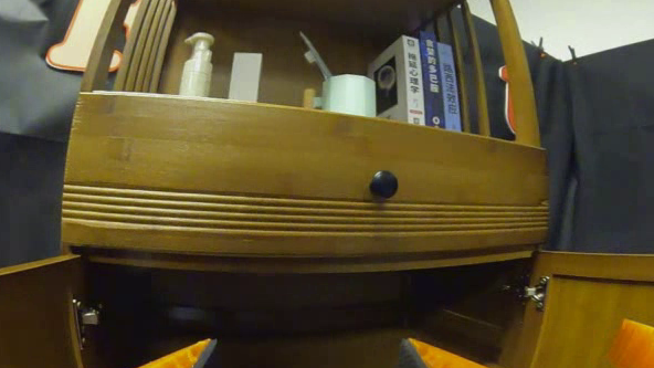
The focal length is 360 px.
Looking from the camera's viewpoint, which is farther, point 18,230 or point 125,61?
point 18,230

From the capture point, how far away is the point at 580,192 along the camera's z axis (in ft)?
2.959

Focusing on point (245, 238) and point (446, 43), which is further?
point (446, 43)

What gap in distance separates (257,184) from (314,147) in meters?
0.062

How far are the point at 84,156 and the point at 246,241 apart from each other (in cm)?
16.1

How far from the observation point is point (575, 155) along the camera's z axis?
36.99 inches

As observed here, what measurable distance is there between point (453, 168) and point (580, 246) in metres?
0.857

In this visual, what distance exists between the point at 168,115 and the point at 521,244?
42.6cm

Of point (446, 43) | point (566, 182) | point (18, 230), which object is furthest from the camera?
point (566, 182)

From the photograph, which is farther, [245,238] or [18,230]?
[18,230]

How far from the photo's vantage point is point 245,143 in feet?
0.948

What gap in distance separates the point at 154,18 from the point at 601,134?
125.9cm

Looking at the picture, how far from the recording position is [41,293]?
0.177 m

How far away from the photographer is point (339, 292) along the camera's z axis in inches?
26.64

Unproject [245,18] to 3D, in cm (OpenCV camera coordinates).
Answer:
(-17.6, -42.0, 69.4)

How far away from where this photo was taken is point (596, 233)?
84.3 cm

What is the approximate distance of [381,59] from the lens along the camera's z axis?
706mm

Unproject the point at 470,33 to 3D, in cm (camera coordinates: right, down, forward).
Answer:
(27.8, -32.4, 58.3)

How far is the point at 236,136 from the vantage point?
0.287 m

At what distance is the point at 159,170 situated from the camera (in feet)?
0.864

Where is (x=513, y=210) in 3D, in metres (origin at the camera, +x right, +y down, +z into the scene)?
(0.224, 0.036, 0.383)

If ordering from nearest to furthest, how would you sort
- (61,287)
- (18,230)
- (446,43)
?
(61,287) < (18,230) < (446,43)

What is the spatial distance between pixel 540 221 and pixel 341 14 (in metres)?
0.634
